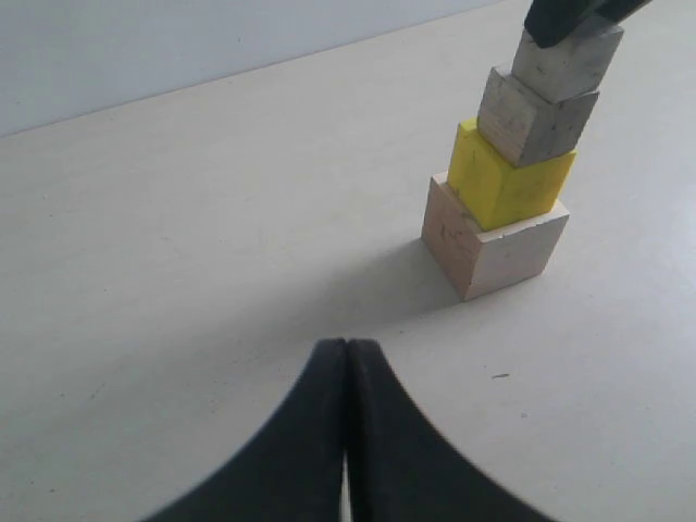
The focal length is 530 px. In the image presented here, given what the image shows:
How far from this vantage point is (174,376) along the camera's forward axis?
1.364ft

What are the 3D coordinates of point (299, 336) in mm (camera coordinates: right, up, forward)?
(-38, -82, 437)

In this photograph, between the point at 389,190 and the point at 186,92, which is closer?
the point at 389,190

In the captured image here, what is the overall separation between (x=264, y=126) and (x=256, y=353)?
28.7cm

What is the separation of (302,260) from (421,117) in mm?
243

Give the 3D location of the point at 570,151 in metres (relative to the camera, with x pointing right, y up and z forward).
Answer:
(0.153, 0.058, 0.368)

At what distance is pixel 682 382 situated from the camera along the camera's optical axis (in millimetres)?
411

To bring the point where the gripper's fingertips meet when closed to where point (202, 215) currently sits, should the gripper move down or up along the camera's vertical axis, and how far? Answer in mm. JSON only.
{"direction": "up", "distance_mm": 52}

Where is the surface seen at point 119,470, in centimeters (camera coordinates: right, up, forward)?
(-15.6, -16.1, 37.2)

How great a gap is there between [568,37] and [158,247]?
378 mm

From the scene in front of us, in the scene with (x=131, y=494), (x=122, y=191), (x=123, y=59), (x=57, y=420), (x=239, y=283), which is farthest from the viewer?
(x=123, y=59)

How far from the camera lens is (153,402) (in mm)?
402

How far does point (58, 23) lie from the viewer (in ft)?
1.80

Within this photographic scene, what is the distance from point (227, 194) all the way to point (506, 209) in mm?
282

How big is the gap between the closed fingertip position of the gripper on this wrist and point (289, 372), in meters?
0.31

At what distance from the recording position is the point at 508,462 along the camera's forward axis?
37.3cm

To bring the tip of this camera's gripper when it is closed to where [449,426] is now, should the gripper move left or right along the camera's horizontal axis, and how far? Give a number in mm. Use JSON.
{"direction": "right", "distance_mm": 73}

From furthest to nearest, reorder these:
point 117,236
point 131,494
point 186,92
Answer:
point 186,92
point 117,236
point 131,494

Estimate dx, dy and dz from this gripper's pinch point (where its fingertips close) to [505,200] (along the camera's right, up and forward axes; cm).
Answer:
(11.2, 5.8, 26.2)

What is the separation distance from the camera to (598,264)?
1.582 feet

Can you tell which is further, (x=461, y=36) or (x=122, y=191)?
(x=461, y=36)

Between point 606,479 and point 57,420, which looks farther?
point 57,420

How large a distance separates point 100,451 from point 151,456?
3.7 cm

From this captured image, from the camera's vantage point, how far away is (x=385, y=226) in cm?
51.3

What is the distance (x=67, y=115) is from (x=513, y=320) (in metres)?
0.53

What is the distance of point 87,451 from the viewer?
380mm

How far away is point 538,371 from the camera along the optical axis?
1.366 feet
